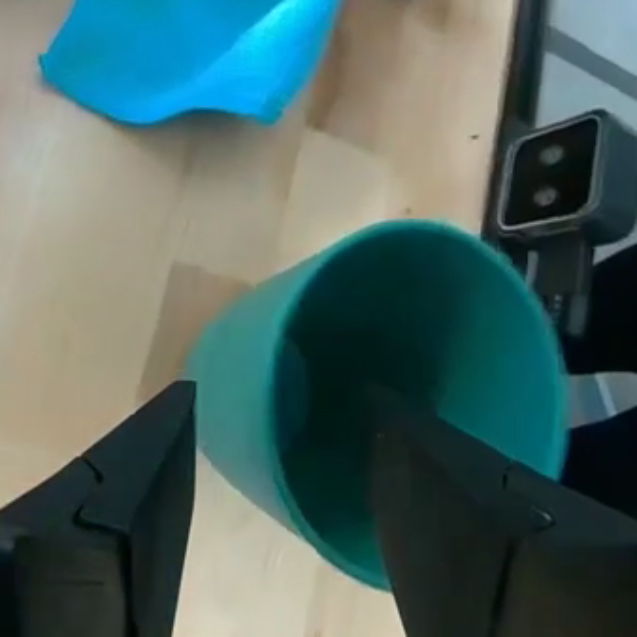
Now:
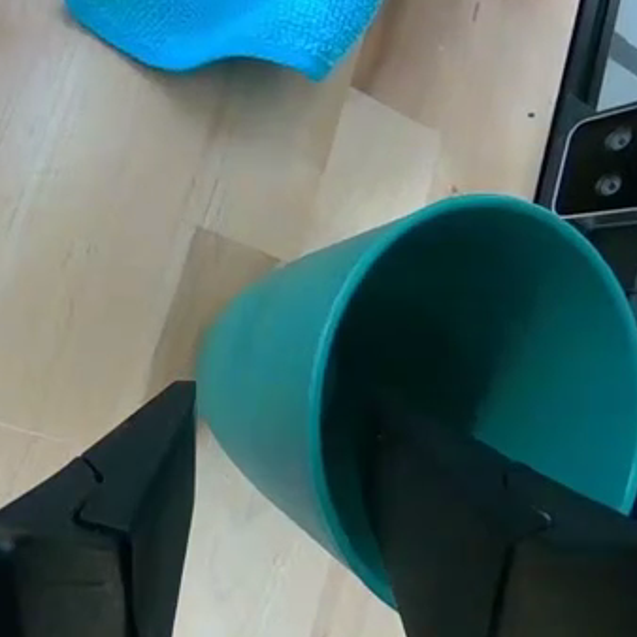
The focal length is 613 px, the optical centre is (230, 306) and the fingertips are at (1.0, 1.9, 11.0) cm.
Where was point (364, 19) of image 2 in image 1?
[308, 69]
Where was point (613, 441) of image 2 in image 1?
[539, 435]
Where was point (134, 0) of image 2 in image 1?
[103, 67]
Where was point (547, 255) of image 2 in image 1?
[464, 270]
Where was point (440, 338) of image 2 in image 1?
[391, 346]
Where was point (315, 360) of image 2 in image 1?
[265, 377]
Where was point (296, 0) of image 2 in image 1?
[246, 57]
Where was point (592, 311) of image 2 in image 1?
[513, 318]
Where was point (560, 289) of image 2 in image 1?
[482, 299]
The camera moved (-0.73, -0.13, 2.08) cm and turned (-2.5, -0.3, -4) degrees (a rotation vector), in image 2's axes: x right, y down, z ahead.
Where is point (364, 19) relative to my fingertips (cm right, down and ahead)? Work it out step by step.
Same point in image 1: (308, 69)
Lens distortion: small
Without the rotation = (308, 69) rotated by (2.5, 0.3, 4) degrees = (330, 44)
Parallax in x = 330 - 364 = -34 px
Pixels from centre = 330 - 230 = 100 px
Depth = (focal length * move right - pixels from centre * move ahead) / parallax = (613 * (-0.73) - 100 * 2.08) / (-34) = (-447.49 - 208) / (-34) = -655.49 / (-34) = 19.3 cm
Right of the camera = (x - centre x) * depth / focal length = (364 - 230) * 19.3 / 613 = 4.2 cm
Down from the camera = (y - centre y) * depth / focal length = (19 - 306) * 19.3 / 613 = -9.0 cm
From the fingertips = (right, down, depth) - fingertips = (4.2, -9.0, 19.3) - (1.0, 1.9, 11.0) = (3.2, -10.9, 8.3) cm
Would closing now pinch that exact spot? no
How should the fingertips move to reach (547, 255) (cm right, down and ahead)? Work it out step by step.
Same point in image 1: (464, 270)
Lens distortion: small
Without the rotation = (464, 270) rotated by (2.5, 0.3, 4) degrees = (471, 260)
Parallax in x = 471 - 547 = -76 px
Pixels from centre = 471 - 230 = 241 px
Depth = (focal length * move right - pixels from centre * move ahead) / parallax = (613 * (-0.73) - 241 * 2.08) / (-76) = (-447.49 - 501.28) / (-76) = -948.77 / (-76) = 12.5 cm
Right of the camera = (x - centre x) * depth / focal length = (547 - 230) * 12.5 / 613 = 6.5 cm
Down from the camera = (y - centre y) * depth / focal length = (255 - 306) * 12.5 / 613 = -1.0 cm
From the fingertips = (right, down, depth) - fingertips = (6.5, -1.0, 12.5) - (1.0, 1.9, 11.0) = (5.5, -2.9, 1.5) cm
Would closing now pinch that exact spot? no
